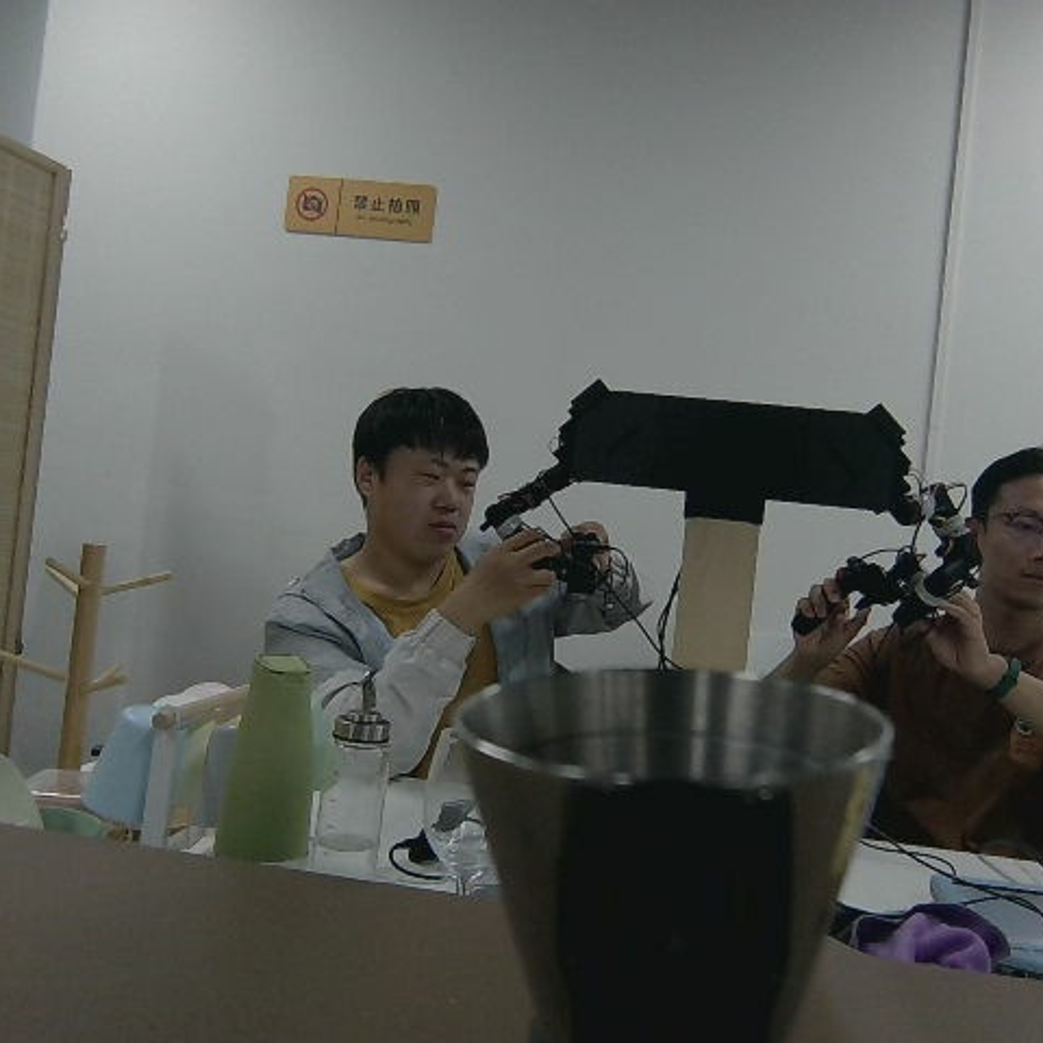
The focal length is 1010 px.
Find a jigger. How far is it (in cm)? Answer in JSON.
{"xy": [676, 815], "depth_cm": 24.5}
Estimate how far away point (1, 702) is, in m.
1.891
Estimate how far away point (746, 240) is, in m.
2.614
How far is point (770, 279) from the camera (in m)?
2.606
